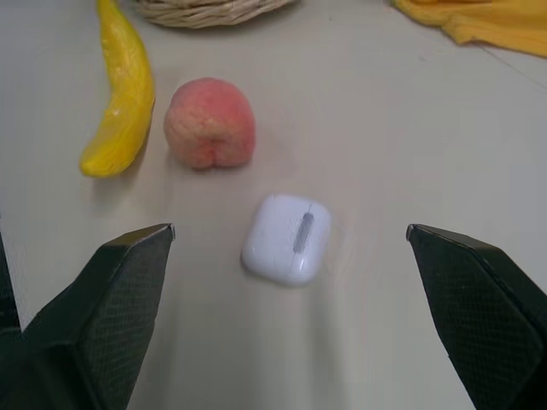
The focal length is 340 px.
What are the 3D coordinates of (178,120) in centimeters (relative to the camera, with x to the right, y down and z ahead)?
(-5.2, -4.9, 19.3)

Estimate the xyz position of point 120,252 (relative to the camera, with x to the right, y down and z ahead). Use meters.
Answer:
(-0.032, 0.010, 0.072)

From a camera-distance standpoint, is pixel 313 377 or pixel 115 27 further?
pixel 115 27

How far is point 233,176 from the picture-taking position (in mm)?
233

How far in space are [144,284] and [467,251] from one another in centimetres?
7.4

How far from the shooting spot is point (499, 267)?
6.7 cm

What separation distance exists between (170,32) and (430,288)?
32.2 cm

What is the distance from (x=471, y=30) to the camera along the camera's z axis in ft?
1.026

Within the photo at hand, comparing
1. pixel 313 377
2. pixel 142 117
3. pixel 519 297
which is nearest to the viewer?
pixel 519 297

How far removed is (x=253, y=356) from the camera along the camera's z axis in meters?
0.174

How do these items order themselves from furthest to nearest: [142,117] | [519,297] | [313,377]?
[142,117], [313,377], [519,297]

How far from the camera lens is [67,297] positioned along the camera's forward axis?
0.061m

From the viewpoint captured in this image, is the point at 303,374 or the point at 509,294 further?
the point at 303,374

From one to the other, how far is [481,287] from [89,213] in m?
0.225

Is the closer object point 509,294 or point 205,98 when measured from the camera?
point 509,294

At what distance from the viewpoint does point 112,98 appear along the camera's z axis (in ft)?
0.767

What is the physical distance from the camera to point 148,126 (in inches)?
9.99

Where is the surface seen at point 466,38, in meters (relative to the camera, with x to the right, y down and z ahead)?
(0.183, -0.154, 0.309)

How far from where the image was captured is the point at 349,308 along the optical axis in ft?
0.611

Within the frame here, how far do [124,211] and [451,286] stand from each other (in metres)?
0.200

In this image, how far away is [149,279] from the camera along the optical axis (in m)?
0.083

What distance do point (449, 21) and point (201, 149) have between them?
0.920 feet

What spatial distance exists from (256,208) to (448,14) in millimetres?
278
